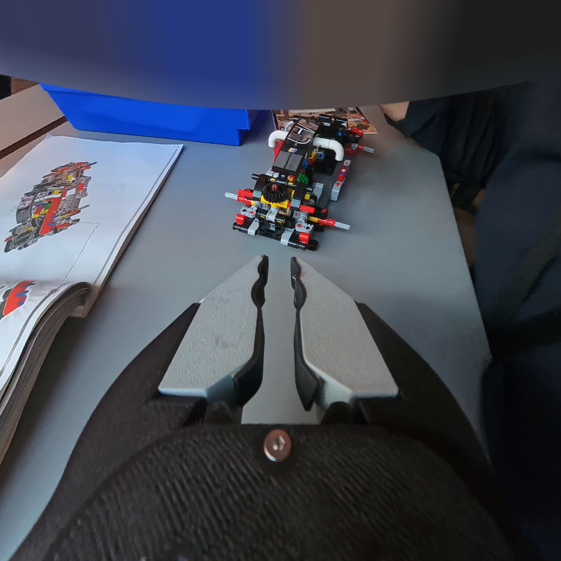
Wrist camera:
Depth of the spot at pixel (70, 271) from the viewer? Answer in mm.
Approximately 208 mm

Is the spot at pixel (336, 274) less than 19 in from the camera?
Yes

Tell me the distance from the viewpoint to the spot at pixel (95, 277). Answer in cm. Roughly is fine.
Approximately 21 cm

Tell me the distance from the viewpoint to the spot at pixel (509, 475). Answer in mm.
Approximately 134 mm

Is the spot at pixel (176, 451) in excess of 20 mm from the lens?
Yes

